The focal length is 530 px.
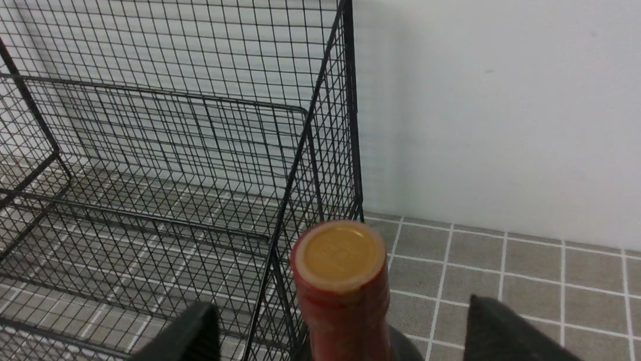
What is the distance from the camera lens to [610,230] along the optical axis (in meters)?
0.467

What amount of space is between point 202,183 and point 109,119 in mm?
119

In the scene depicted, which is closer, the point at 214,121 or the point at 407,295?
the point at 407,295

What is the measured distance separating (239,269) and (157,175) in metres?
0.184

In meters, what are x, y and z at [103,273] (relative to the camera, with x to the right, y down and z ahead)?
(-0.208, 0.090, 0.512)

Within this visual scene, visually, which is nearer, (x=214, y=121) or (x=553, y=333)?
(x=553, y=333)

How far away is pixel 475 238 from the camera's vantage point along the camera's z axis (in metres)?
0.511

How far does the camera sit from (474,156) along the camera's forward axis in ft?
1.510

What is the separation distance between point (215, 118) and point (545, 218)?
1.075 ft

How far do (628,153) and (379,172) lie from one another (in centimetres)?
20.5

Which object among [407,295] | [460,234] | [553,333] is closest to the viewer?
[553,333]

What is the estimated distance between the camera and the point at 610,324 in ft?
1.399

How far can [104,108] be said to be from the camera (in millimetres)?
516

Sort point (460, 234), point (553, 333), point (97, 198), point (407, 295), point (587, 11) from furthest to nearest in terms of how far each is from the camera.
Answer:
point (97, 198)
point (460, 234)
point (407, 295)
point (553, 333)
point (587, 11)

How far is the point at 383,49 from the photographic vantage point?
1.391 ft

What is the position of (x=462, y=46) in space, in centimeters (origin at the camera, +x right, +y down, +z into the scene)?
(10.6, -9.9, 40.2)

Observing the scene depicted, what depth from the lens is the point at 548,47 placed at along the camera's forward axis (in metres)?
0.382

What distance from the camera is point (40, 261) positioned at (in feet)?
1.781

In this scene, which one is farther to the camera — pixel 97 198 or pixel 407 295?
pixel 97 198

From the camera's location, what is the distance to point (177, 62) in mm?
503

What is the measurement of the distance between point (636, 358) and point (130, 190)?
52.1cm

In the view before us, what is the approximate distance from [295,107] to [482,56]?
6.30 inches

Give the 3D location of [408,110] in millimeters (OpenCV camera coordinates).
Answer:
(74, -59, 452)
